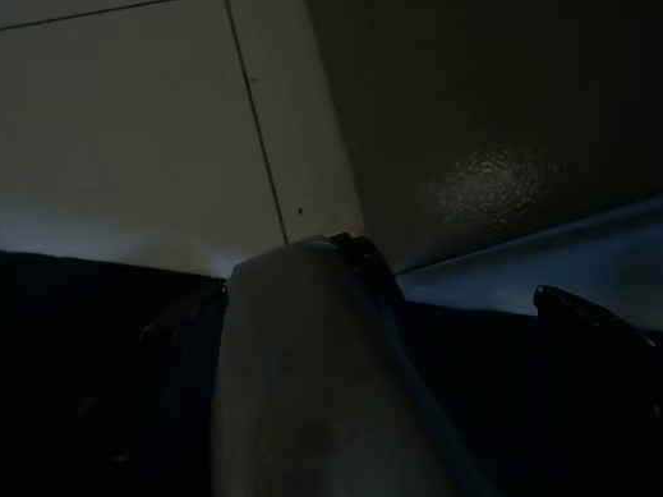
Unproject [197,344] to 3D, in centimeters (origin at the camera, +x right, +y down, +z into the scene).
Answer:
(-2.5, 1.8, 9.5)

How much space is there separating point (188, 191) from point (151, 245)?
6.1cm

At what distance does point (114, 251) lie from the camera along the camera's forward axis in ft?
1.54

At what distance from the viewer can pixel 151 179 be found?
19.05 inches

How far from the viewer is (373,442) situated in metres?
0.10

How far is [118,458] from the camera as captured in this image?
67 millimetres

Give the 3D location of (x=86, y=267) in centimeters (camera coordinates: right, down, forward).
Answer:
(-22.0, 1.7, 46.4)

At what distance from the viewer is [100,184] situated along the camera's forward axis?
478 millimetres

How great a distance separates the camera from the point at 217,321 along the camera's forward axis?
4.35 inches

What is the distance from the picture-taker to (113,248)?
1.543ft

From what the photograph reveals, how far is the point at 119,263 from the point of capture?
468 mm

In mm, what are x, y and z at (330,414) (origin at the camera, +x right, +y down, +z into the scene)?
(0, 34, 106)

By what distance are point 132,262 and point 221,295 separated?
0.39m

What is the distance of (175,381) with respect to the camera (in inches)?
3.22
